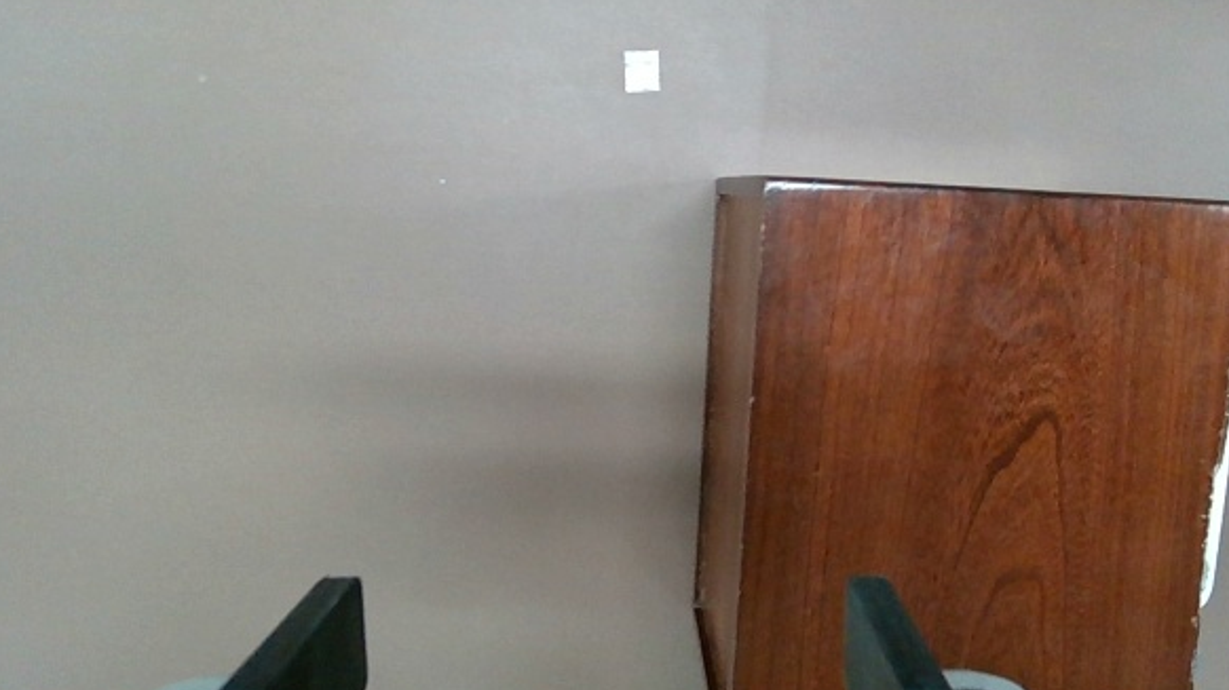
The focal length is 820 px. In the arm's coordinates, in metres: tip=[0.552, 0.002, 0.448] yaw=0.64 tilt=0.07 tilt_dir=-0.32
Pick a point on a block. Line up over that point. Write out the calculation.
Block: pixel (972, 385)
Where the gripper would land: (618, 280)
Error right in the picture ≈ 0.184 m
Error up in the picture ≈ -0.030 m
Picture right, in the arm's axes = (cos(yaw), sin(yaw)) = (cos(0.64), sin(0.64)) = (0.802, 0.597)
Picture up, in the arm's axes = (-sin(yaw), cos(yaw)) = (-0.597, 0.802)
Move = error right × picture right + error up × picture up = 0.184 × (0.802, 0.597) + (-0.030) × (-0.597, 0.802) = (0.165, 0.086) m
Goal = tip + move = (0.552, 0.002) + (0.165, 0.086) = (0.717, 0.088) m
Length of the move = √(0.165² + 0.086²) = 0.186 m
Already lined up (within 0.02 m)? 0.186 ≥ 0.02, so no
